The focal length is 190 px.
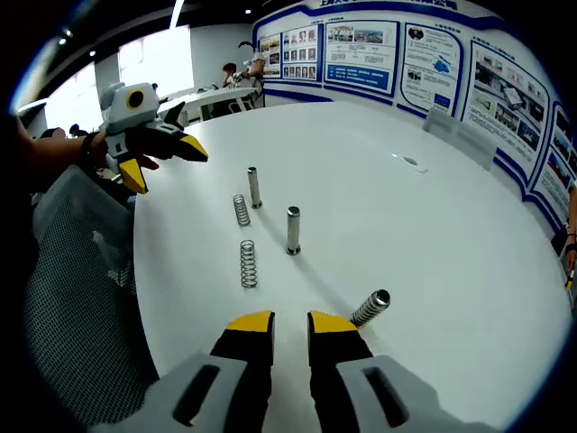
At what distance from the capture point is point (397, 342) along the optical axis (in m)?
0.132

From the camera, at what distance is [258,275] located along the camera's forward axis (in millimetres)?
187

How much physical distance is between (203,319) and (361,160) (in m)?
0.399

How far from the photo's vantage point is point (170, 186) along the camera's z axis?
0.305 m

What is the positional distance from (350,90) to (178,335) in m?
2.917

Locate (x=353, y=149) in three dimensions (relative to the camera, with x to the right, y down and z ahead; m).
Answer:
(0.149, -0.176, 0.420)

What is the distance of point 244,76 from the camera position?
193.7 centimetres

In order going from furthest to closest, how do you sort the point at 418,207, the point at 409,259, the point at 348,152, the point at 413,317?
the point at 348,152 > the point at 418,207 > the point at 409,259 > the point at 413,317

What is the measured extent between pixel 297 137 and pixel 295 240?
36.1cm

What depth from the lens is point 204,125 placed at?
60.1 centimetres

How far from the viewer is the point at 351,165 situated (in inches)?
14.05

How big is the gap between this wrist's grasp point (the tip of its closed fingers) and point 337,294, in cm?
6.2

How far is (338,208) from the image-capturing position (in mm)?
261

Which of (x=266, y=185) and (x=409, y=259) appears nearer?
(x=409, y=259)

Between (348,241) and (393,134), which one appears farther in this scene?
(393,134)

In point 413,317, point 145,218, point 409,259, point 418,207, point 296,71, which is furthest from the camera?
point 296,71

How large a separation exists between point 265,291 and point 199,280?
7.2 centimetres

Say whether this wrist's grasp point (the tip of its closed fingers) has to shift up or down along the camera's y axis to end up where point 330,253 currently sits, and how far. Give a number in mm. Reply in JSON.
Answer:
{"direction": "up", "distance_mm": 27}

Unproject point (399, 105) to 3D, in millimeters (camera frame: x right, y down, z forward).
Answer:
(1260, -1363, 1661)

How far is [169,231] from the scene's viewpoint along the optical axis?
8.87 inches

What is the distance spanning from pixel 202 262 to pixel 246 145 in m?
0.324

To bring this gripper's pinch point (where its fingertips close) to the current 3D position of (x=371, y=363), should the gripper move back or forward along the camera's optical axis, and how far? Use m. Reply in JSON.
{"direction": "back", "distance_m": 0.077}

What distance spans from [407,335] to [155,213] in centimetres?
37.5

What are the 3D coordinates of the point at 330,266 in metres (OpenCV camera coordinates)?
(0.040, 0.047, 0.195)

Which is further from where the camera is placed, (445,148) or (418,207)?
(445,148)

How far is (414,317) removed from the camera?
148 mm

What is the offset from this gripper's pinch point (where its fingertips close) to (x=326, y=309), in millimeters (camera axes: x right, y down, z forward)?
(28, 20, 36)
